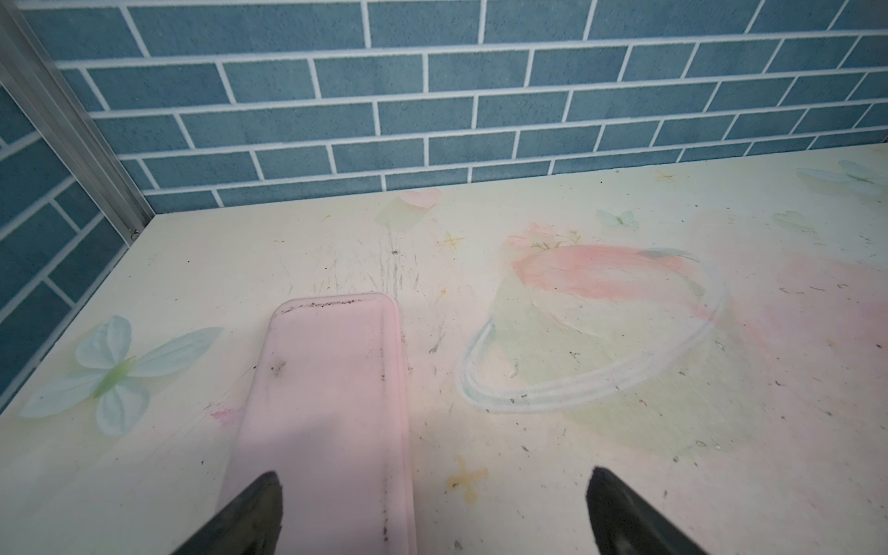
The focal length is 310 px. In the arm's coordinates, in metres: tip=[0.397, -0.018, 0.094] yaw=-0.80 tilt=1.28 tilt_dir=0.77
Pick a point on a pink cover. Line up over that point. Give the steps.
Pink cover: at (325, 415)
Where the gripper would land: (429, 551)
Error right in the picture ≈ -0.058 m
Error up in the picture ≈ 0.054 m
Picture right, in the arm's axes = (cos(yaw), sin(yaw)) = (cos(-0.80), sin(-0.80)) = (0.697, -0.717)
Picture up, in the arm's axes = (-sin(yaw), cos(yaw)) = (0.717, 0.697)
Move = error right × picture right + error up × picture up = -0.058 × (0.697, -0.717) + 0.054 × (0.717, 0.697) = (-0.002, 0.079) m
New position = tip + move = (0.397, -0.018) + (-0.002, 0.079) = (0.395, 0.061) m
Distance to move = √((-0.002)² + 0.079²) = 0.079 m
Lined up already (within 0.02 m)? 0.079 ≥ 0.02, so no
